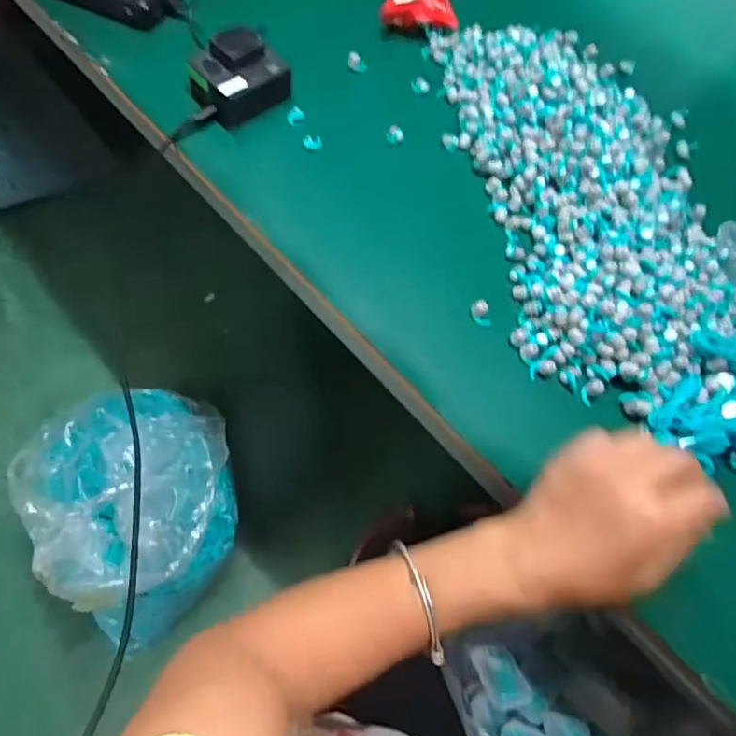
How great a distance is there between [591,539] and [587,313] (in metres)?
0.191

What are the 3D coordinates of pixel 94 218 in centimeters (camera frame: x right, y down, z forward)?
(-69.0, -37.5, 127.0)

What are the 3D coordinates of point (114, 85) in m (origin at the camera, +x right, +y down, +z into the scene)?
(-0.260, -0.287, 0.522)

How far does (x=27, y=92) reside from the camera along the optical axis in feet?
3.643

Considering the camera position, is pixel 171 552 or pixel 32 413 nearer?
pixel 171 552

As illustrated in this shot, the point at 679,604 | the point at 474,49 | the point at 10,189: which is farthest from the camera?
the point at 10,189

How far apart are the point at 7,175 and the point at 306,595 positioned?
4.245ft

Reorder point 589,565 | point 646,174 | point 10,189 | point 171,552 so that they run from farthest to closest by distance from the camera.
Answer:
1. point 10,189
2. point 171,552
3. point 646,174
4. point 589,565

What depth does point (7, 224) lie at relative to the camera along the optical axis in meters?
1.247

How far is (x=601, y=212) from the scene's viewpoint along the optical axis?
0.474 meters

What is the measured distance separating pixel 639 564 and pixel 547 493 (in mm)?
57

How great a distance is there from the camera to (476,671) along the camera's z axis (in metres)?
0.501

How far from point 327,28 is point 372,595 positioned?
0.576m

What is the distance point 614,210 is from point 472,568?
0.330 m

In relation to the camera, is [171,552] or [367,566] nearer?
[367,566]

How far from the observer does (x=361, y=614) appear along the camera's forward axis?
1.010 ft

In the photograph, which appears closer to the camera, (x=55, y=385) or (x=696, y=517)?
(x=696, y=517)

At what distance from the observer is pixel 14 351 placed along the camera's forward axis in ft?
3.593

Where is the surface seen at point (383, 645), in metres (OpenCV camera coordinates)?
(0.007, 0.161, 0.304)

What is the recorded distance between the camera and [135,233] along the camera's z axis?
4.190 feet

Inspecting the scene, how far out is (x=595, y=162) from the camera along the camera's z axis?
482 millimetres

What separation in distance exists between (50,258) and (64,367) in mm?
370

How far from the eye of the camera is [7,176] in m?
1.149
